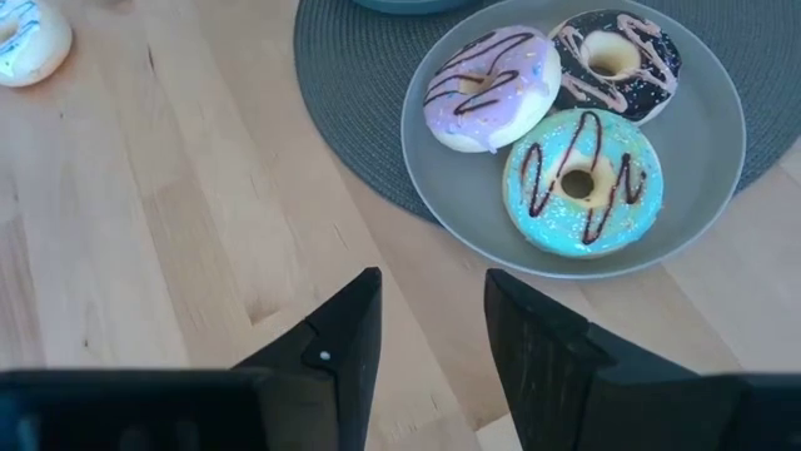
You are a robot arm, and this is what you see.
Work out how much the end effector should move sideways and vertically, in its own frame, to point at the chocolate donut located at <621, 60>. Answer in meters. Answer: 0.123 right; 0.063 up
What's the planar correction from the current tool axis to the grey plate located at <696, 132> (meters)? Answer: 0.167 right; 0.023 up
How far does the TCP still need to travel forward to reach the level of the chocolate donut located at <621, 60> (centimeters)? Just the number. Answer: 17.0
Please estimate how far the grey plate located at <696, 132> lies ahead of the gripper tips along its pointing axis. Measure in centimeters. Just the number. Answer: 15.1
